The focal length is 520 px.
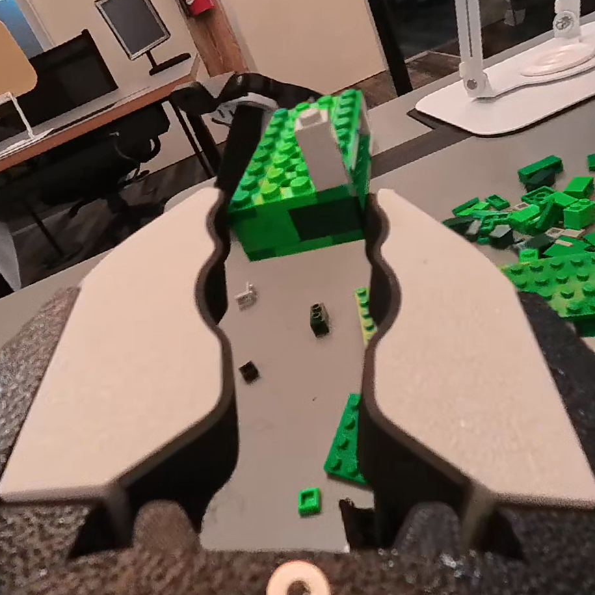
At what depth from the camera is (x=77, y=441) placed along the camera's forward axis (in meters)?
0.070

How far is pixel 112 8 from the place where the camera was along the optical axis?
2.433 m

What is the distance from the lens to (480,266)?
0.099 metres

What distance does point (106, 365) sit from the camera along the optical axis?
0.262 ft

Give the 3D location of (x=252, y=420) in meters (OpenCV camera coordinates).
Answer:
(-0.020, 0.053, 0.248)

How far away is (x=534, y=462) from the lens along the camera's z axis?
0.226ft

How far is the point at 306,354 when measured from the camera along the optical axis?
0.271 m

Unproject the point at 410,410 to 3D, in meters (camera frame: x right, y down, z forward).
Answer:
(0.016, 0.014, 0.074)

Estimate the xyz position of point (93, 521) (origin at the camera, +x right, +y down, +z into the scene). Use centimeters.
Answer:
(-2.4, 2.5, 6.5)

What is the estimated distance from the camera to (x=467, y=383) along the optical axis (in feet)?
0.256

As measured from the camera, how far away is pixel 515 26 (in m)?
3.048

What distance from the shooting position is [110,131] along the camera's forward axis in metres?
1.594
